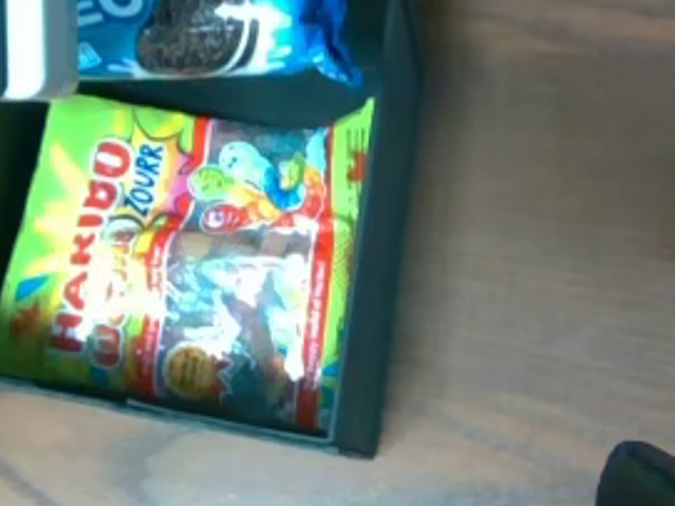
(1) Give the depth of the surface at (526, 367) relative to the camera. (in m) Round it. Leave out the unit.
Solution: 0.35
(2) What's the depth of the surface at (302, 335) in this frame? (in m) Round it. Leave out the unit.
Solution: 0.34
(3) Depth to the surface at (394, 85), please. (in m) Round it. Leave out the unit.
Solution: 0.33
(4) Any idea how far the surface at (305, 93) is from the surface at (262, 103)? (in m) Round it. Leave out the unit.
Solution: 0.03
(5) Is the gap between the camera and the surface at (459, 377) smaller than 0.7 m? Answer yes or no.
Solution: yes
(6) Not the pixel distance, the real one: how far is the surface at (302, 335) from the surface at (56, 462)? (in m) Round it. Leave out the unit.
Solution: 0.14
